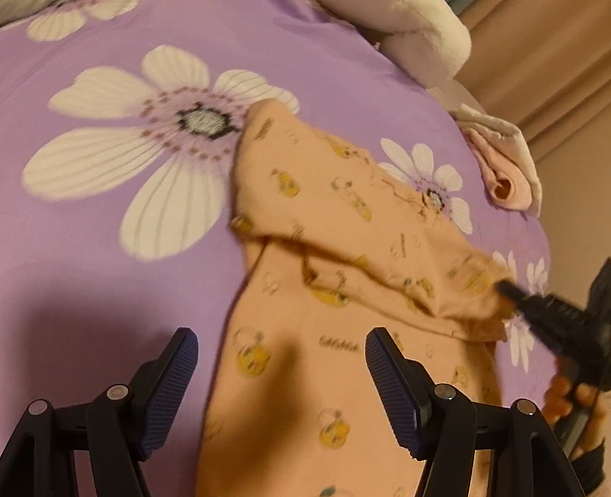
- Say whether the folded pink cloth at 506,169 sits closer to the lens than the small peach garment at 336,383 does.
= no
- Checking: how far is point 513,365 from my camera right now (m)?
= 0.372
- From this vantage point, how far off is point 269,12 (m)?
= 0.354
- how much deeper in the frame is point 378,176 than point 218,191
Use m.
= 0.136
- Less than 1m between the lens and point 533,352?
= yes
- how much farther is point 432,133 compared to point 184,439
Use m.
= 0.387
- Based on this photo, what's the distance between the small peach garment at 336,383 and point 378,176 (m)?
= 0.237
